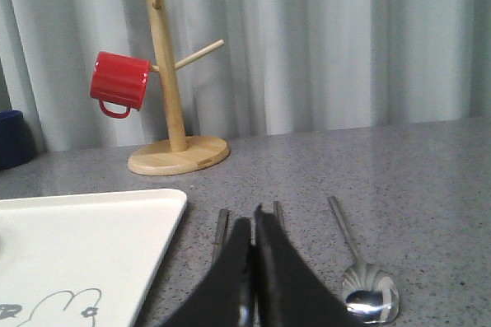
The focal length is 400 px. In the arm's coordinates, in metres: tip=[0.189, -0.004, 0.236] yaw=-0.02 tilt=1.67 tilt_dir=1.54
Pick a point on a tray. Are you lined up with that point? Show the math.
Tray: pixel (86, 235)
Going straight down, the gripper lands: below the image
Gap right in the image ≈ -0.180 m
Gap up in the image ≈ 0.257 m
Image right, in the arm's axes = (cos(yaw), sin(yaw)) = (cos(-0.02), sin(-0.02)) = (1.000, -0.020)
Image up, in the arm's axes = (-sin(yaw), cos(yaw)) = (0.020, 1.000)
Move = gap right × image right + gap up × image up = -0.180 × (1.000, -0.020) + 0.257 × (0.020, 1.000) = (-0.175, 0.261) m
Target = tip + move = (0.189, -0.004) + (-0.175, 0.261) = (0.014, 0.257) m
Distance to move = √((-0.175)² + 0.261²) = 0.314 m
Lined up (within 0.02 m)? 0.314 ≥ 0.02, so no
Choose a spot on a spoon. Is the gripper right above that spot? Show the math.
Spoon: pixel (371, 297)
Going straight down, the gripper lands: below the image
Gap right in the image ≈ 0.063 m
Gap up in the image ≈ 0.132 m
Image right, in the arm's axes = (cos(yaw), sin(yaw)) = (cos(-0.02), sin(-0.02)) = (1.000, -0.020)
Image up, in the arm's axes = (-sin(yaw), cos(yaw)) = (0.020, 1.000)
Move = gap right × image right + gap up × image up = 0.063 × (1.000, -0.020) + 0.132 × (0.020, 1.000) = (0.066, 0.131) m
Target = tip + move = (0.189, -0.004) + (0.066, 0.131) = (0.255, 0.127) m
Distance to move = √(0.066² + 0.131²) = 0.147 m
Lined up (within 0.02 m)? 0.147 ≥ 0.02, so no
